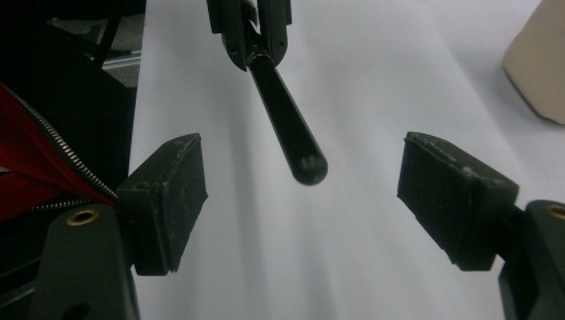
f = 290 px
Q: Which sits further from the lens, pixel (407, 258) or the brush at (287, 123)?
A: Pixel (407, 258)
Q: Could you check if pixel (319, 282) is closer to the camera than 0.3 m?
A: Yes
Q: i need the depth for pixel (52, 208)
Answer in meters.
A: 0.188 m
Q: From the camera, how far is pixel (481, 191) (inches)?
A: 2.8 in
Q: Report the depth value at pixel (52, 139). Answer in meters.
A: 0.175 m
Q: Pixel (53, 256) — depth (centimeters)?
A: 5.7 cm
